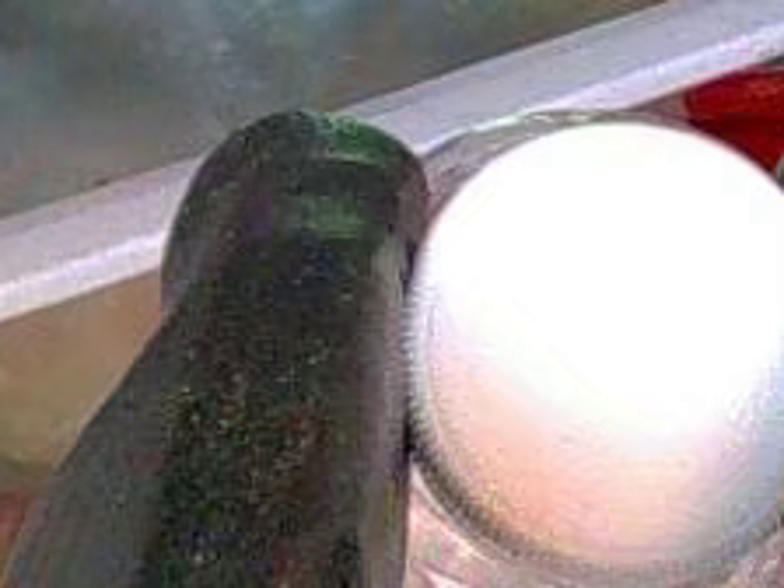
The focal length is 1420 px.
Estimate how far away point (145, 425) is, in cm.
6.5
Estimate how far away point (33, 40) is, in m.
0.456
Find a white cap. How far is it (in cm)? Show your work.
Pixel: (624, 295)
Edge pixels: (628, 124), (628, 582)
Span in pixels = 582 − 124 = 458 px
True span ≈ 2.8 cm
Depth = focal length × true span ÷ span in pixels = 1420 × 2.8 ÷ 458 = 8.7 cm
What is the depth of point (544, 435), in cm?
7.8
